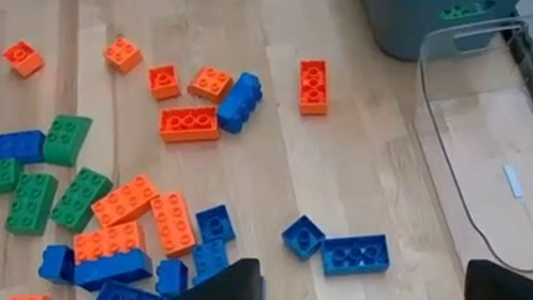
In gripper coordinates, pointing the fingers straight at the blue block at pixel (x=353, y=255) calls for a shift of 1.7 centimetres right and 16.8 centimetres down.
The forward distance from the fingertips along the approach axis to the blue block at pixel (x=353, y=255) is 32.9 centimetres.
